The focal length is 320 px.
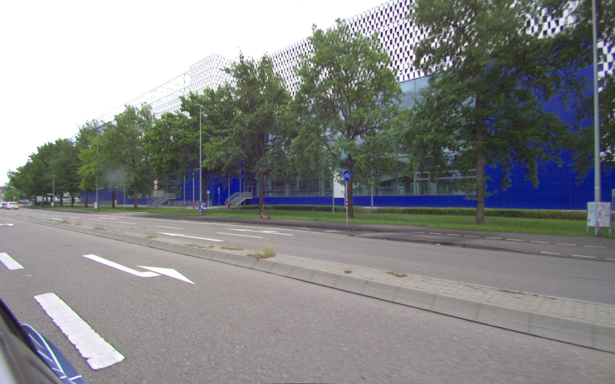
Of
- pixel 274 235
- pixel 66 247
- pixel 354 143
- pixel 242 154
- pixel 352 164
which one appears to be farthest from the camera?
pixel 242 154

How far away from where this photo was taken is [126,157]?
4990cm

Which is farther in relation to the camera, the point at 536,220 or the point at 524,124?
the point at 536,220

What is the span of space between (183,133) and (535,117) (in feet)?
92.1

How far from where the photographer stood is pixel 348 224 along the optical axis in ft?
62.1

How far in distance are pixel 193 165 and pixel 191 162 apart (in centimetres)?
65

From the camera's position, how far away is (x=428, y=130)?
55.1 ft

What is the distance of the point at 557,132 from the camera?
15.2 meters

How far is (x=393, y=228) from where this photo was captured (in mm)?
16275

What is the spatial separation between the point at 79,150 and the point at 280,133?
53.6m

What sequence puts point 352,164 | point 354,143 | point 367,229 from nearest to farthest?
point 367,229 < point 354,143 < point 352,164

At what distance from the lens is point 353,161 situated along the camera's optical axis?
76.2 feet

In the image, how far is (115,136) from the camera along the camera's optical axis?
148 ft

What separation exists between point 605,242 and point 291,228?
12.7m

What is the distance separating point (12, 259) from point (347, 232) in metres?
12.2

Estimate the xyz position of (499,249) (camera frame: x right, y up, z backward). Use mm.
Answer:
(6036, -1760, -9803)

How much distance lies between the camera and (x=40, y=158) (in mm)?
75122

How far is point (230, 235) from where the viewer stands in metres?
13.6

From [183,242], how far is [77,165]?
6518cm

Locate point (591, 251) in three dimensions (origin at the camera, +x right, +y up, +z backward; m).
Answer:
(8.29, -1.68, -9.18)

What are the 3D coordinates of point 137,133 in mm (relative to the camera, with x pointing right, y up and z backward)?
(-23745, 7990, -46032)

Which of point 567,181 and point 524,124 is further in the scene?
point 567,181

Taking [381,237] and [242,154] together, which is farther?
[242,154]
